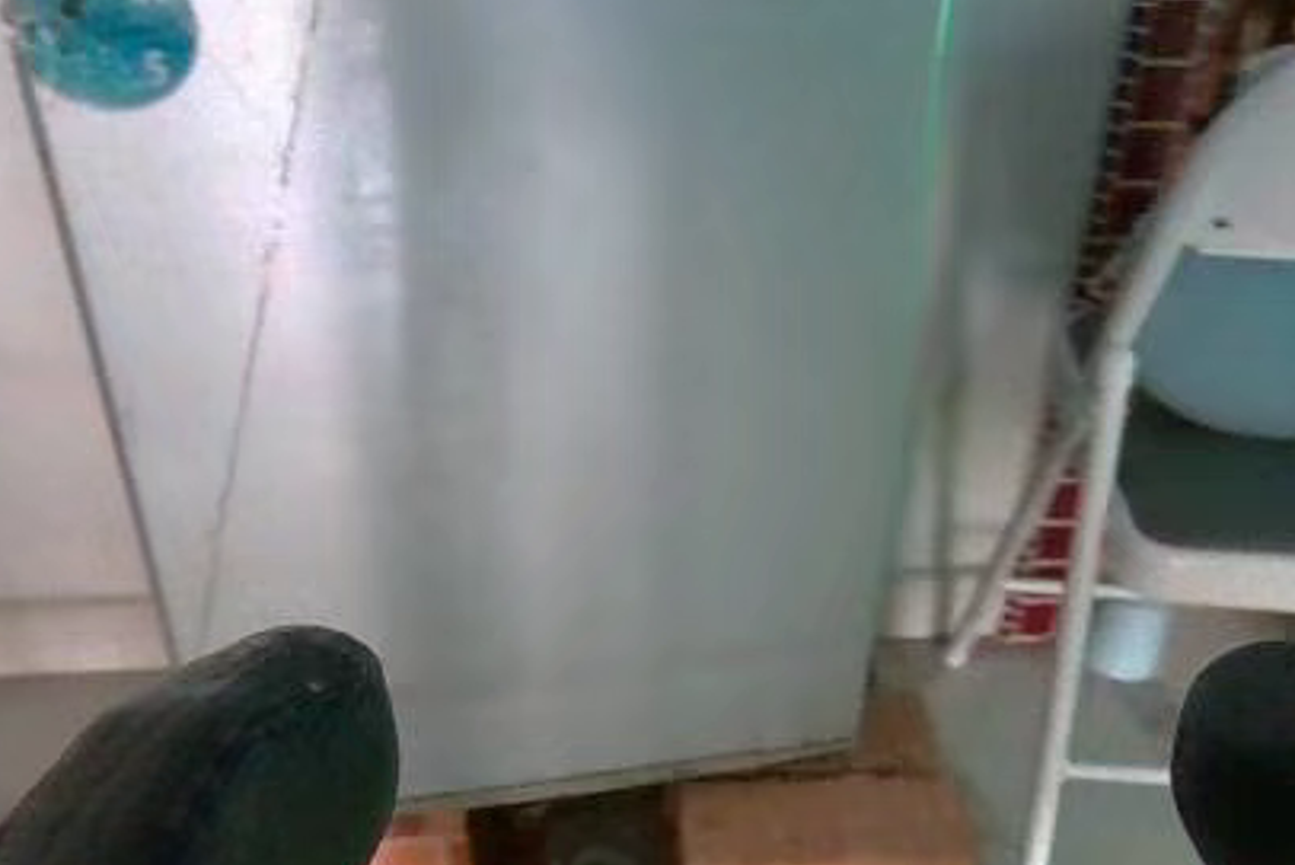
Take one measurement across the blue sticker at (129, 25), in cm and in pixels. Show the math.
Actual size ≈ 7.8 cm
Edge pixels: (17, 25), (196, 25)
Apparent size = 196 − 17 = 179 px
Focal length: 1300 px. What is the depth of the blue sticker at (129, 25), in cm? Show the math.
Distance = focal length × actual size / apparent size = 1300 × 7.8 / 179 = 56.6 cm
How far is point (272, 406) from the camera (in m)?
0.711
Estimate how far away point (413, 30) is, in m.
0.622
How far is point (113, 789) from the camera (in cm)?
7.0
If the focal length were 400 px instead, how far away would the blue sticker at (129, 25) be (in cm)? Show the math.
Distance = focal length × actual size / apparent size = 400 × 7.8 / 179 = 17.4 cm
